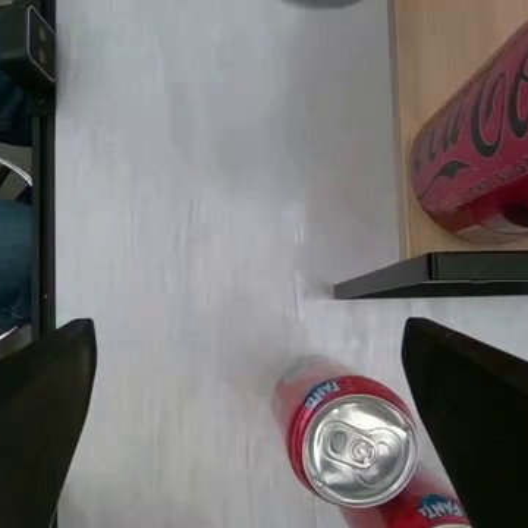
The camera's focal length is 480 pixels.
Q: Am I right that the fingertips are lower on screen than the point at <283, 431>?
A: No.
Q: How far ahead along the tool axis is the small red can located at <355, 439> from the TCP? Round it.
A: Approx. 0.09 m.
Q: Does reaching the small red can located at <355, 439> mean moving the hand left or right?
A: Pretty sure it's right.
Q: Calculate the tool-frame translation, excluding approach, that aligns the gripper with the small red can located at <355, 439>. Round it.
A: You'd move 0.06 m to the right and 0.10 m down.
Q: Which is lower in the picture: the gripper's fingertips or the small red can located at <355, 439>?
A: The small red can located at <355, 439> is lower in the picture.
